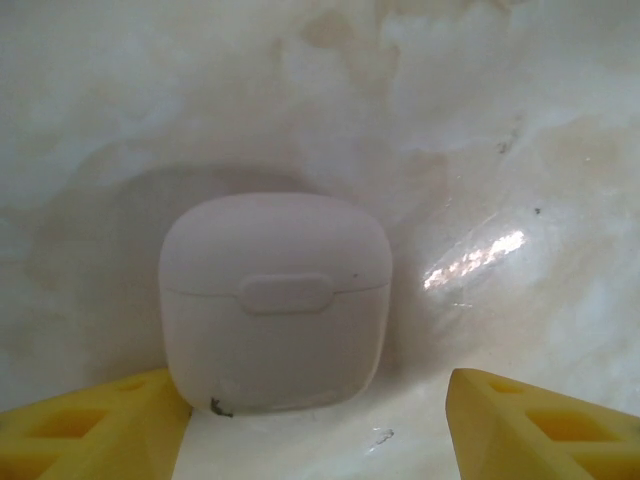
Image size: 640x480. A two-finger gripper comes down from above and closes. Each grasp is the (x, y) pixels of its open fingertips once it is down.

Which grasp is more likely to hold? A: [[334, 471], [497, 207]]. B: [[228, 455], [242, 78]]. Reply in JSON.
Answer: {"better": "B", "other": "misses"}

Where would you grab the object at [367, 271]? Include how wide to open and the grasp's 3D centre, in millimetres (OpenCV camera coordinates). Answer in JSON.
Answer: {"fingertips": [[107, 295], [418, 284]], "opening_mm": 68, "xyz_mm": [-9, 10, 86]}

